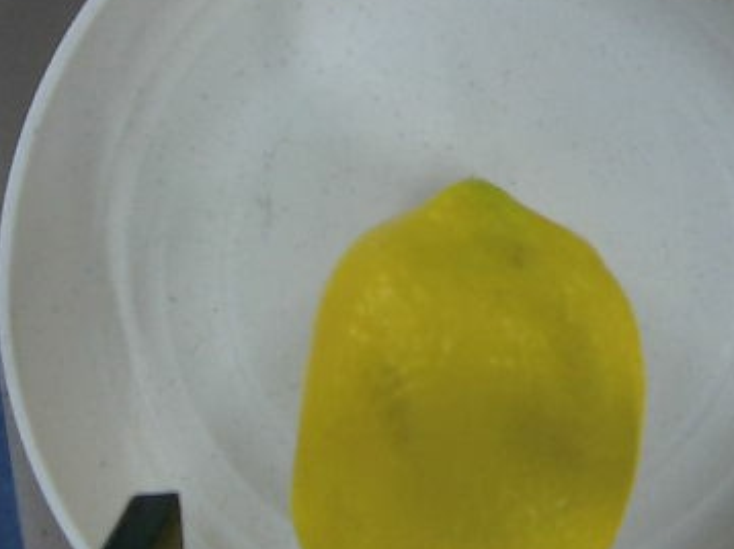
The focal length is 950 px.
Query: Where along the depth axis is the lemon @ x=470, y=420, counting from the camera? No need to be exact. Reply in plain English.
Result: Roughly 15 centimeters.
